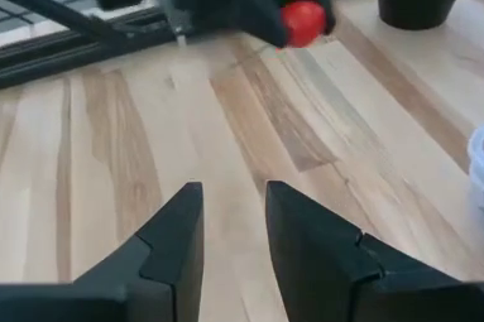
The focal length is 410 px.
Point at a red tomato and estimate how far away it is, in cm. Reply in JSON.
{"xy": [302, 11], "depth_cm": 21.5}
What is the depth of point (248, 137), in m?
0.434
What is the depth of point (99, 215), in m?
0.392
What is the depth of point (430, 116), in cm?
41.1
